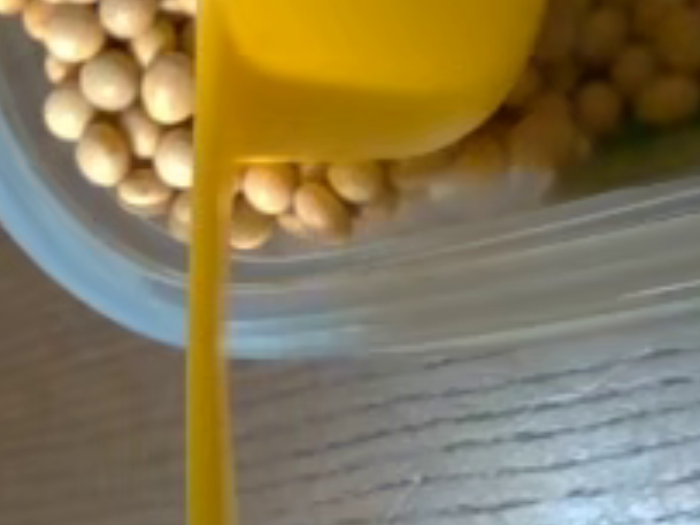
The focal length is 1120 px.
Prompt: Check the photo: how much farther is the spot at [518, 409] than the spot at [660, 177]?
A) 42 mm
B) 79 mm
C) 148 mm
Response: B

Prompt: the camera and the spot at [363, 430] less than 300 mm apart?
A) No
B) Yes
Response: B

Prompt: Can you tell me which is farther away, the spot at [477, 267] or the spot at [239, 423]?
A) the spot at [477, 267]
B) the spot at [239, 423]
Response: B

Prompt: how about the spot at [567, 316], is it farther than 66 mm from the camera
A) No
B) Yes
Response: B

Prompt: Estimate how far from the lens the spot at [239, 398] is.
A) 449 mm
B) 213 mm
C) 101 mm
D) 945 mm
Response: B

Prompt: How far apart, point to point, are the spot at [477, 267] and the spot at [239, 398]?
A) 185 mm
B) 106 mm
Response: B

